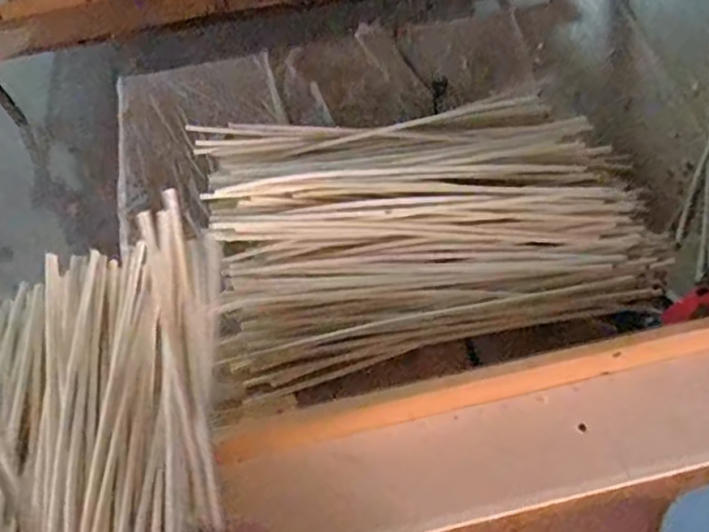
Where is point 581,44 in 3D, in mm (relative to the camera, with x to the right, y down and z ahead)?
(377, -367, 1046)

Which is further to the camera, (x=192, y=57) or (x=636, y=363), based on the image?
(x=192, y=57)

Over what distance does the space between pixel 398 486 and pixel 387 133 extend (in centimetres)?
46.2

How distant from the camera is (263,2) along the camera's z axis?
2.037 meters

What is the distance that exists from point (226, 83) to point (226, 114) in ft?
0.259

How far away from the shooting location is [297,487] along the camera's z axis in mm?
569

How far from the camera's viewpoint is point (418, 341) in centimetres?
74.0

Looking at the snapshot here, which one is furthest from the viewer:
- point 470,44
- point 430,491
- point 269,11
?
point 269,11

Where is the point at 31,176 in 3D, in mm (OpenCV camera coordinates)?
(-1015, -280, 1979)

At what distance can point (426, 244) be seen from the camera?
744 millimetres

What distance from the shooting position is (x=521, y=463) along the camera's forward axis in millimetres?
572

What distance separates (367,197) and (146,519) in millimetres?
434

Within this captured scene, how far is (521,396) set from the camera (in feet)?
1.956

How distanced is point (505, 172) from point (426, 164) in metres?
0.098

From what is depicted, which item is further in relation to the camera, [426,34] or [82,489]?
[426,34]

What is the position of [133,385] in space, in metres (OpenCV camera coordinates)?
(-0.191, 0.102, 0.544)

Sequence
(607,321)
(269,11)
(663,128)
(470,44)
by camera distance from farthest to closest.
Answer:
(269,11), (470,44), (663,128), (607,321)

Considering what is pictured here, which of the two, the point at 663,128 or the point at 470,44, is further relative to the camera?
the point at 470,44

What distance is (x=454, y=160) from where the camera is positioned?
2.610ft

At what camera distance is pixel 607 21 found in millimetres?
1080

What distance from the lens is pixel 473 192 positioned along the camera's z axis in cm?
76.4

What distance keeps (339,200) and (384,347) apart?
0.187m

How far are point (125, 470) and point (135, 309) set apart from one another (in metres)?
0.138
